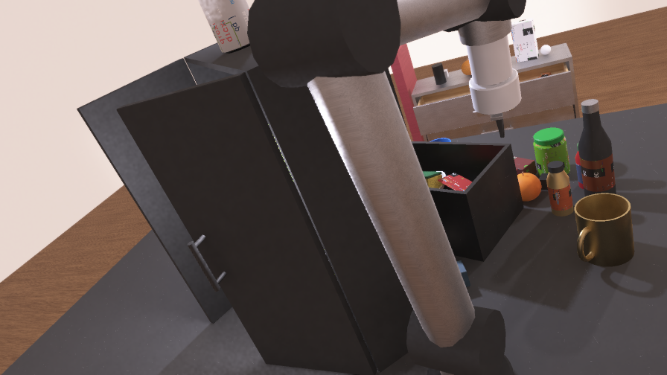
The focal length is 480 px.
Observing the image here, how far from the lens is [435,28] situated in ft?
1.882

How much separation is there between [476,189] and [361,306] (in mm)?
348

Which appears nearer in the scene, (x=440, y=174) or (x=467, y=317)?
(x=467, y=317)

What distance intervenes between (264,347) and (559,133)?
817 mm

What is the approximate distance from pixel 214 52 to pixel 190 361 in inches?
25.97

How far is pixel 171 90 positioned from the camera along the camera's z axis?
101.1 centimetres

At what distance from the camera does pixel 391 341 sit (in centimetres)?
83.6

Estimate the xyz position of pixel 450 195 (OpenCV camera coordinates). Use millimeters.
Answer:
(233, 16, 954)

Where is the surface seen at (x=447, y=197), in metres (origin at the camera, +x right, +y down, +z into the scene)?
(0.229, 0.020, 0.963)

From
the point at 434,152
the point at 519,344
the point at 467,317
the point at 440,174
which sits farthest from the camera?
the point at 434,152

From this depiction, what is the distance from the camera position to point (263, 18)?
0.446 m

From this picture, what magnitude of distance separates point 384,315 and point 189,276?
49.1 cm

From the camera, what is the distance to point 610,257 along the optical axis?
860 mm

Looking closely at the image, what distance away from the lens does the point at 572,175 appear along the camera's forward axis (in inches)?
45.28

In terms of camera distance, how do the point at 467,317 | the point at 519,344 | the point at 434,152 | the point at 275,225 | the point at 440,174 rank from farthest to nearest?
the point at 434,152
the point at 440,174
the point at 519,344
the point at 275,225
the point at 467,317

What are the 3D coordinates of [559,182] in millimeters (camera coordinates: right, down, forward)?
(471, -10, 997)

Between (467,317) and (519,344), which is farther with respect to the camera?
(519,344)

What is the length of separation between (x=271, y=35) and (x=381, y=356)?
603mm

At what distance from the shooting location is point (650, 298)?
2.569 feet

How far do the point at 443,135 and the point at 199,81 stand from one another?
1.531 m

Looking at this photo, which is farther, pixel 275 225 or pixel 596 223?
pixel 596 223

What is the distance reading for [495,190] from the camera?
1004mm

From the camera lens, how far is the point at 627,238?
2.768 ft
